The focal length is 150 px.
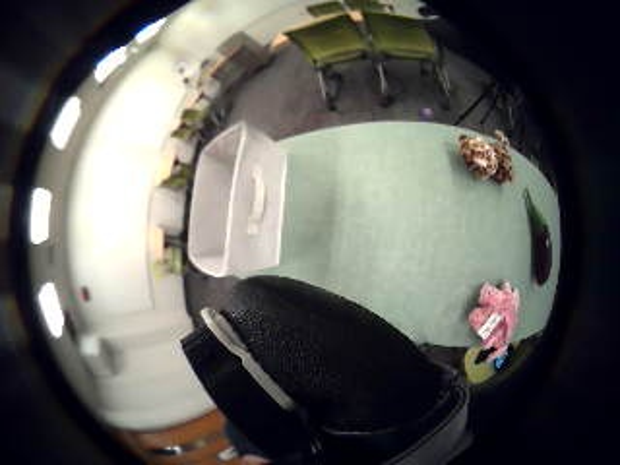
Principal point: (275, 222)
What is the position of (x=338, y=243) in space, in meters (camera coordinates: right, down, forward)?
(0.134, 0.045, 0.307)

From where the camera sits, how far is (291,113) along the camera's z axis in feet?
4.45

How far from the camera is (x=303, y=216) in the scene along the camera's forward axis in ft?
1.19

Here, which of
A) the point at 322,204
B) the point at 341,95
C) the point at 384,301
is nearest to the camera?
the point at 384,301

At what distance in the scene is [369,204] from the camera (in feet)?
0.91

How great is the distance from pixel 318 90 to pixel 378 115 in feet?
2.35

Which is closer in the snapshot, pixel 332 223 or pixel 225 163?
pixel 332 223

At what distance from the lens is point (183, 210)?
7.789ft

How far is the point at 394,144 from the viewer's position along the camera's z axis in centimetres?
24.8

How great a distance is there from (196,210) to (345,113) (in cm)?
135.3

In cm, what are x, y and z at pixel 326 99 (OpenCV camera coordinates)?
(45.2, -109.2, 105.1)

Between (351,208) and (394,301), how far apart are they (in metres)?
0.21

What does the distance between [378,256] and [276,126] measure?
1.65 meters

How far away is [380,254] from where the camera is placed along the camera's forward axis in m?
0.25

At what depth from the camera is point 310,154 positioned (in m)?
0.37

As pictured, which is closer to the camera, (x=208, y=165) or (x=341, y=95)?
(x=208, y=165)

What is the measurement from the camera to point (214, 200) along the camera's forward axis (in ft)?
1.48

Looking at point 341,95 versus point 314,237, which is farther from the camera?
point 341,95

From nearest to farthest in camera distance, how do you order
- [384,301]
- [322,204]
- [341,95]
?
[384,301] < [322,204] < [341,95]

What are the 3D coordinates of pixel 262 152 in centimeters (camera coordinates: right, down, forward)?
(-3.1, -17.0, 34.1)

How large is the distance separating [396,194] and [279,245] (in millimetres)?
291

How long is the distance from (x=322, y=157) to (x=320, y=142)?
0.159 ft

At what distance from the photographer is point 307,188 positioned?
36.5 centimetres
